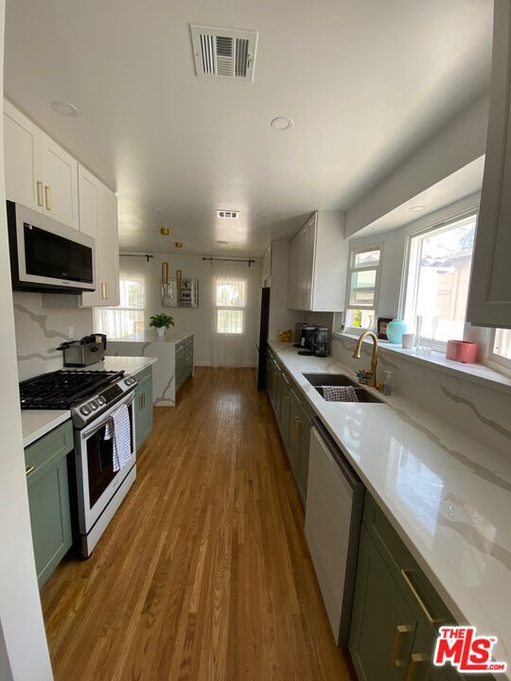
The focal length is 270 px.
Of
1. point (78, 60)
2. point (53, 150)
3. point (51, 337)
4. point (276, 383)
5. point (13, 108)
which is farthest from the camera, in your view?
point (276, 383)

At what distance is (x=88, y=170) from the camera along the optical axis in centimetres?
222

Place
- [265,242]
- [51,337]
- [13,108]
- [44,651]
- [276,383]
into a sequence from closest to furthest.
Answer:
1. [44,651]
2. [13,108]
3. [51,337]
4. [276,383]
5. [265,242]

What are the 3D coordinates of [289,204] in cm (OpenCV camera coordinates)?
(35, -142, 279)

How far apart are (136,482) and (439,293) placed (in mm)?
2820

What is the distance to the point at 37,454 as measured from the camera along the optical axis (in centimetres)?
120

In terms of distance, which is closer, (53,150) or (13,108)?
(13,108)

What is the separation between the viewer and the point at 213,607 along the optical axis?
133 cm

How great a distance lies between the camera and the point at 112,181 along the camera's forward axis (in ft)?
7.96

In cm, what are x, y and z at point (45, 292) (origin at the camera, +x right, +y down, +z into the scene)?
(-156, -36, 199)

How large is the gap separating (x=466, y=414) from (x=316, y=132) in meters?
1.77

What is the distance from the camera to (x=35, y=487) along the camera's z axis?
122 cm

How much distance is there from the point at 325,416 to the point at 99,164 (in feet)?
8.29

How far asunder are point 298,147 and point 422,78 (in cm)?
75

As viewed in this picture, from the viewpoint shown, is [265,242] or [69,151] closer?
[69,151]

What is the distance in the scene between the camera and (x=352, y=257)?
297 cm

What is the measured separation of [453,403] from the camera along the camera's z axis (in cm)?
140

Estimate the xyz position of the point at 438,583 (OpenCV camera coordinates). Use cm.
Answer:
(41, 54, 60)

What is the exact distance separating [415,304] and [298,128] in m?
1.59

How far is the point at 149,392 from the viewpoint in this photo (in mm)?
2703

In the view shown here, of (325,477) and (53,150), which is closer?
(325,477)

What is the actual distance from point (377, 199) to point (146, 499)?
3039mm

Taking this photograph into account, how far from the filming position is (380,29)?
1.00 metres
